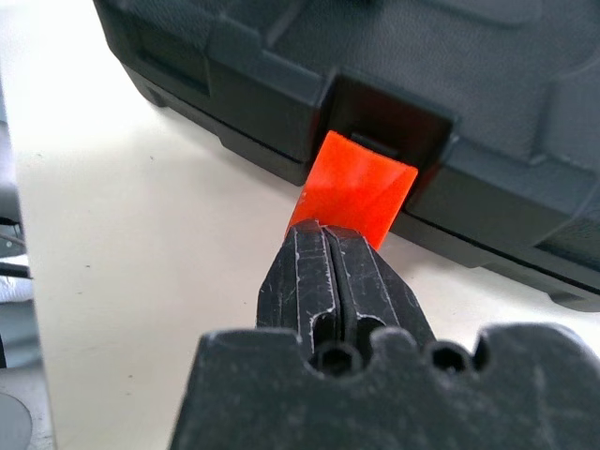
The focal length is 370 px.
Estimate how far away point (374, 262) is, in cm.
7.5
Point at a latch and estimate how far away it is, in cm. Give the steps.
Position in the image: (362, 187)
Edges: (307, 179), (395, 219)
Apparent size = √((395 - 307)² + (219 - 179)²) = 97 px
True size ≈ 2.6 cm
Distance = focal length × true size / apparent size = 370 × 2.6 / 97 = 9.9 cm
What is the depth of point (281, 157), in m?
0.130
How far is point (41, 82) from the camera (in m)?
0.171
